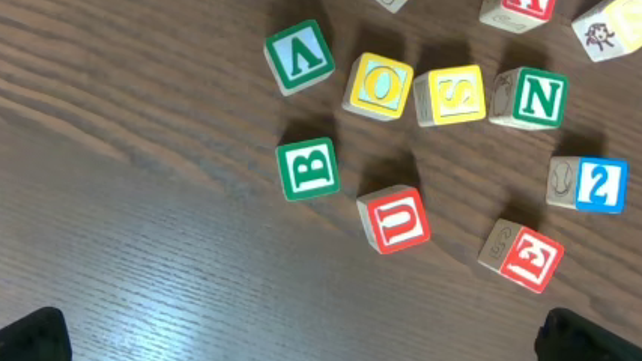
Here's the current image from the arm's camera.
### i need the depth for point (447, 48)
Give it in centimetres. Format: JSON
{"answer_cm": 29.9}

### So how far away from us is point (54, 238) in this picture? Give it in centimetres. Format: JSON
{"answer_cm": 28.0}

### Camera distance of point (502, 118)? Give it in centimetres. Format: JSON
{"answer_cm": 28.7}

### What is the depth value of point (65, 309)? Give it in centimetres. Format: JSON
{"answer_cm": 28.3}

